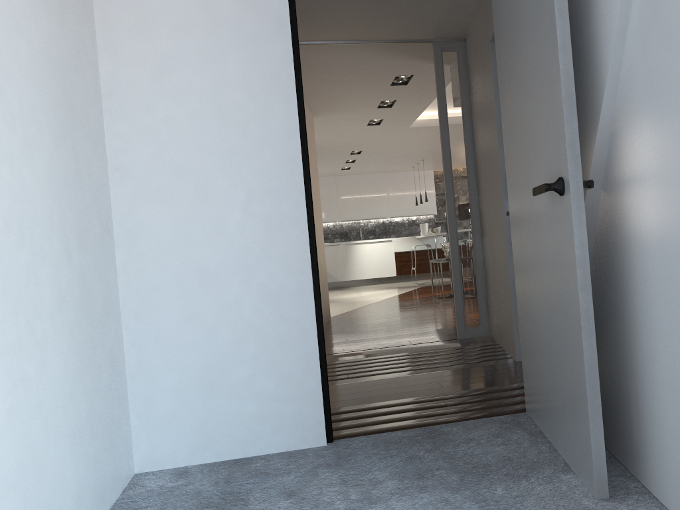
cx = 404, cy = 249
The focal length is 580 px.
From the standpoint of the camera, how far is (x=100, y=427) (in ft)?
6.53

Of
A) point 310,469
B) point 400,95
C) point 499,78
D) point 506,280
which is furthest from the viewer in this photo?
point 400,95

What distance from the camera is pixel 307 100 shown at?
254 inches

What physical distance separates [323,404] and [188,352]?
0.59m

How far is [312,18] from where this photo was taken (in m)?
4.19

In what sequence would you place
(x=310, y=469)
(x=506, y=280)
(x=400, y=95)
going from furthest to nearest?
(x=400, y=95) > (x=506, y=280) > (x=310, y=469)

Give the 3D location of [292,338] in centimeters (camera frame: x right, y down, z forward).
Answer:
(-47, 38, 246)

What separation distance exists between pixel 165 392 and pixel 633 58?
2.09m

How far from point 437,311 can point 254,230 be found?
4.76m

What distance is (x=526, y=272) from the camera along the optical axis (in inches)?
96.7

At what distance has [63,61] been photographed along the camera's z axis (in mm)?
1941

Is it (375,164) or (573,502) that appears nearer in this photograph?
(573,502)

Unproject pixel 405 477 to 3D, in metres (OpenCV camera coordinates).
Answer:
(0.00, 0.81, 2.07)

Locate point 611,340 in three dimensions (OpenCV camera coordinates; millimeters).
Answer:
(719, 317, 2029)

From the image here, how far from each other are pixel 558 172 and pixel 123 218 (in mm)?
1689

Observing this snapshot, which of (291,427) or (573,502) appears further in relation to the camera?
(291,427)

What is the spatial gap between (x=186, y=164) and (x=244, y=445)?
1.18 m

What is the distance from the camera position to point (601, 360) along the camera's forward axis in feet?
7.06

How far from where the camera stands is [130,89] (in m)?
2.35

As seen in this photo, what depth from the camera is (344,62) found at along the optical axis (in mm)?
5228

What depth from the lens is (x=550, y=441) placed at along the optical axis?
228 cm

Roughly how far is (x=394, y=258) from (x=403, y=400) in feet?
32.5

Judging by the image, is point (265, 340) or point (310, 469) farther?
point (265, 340)
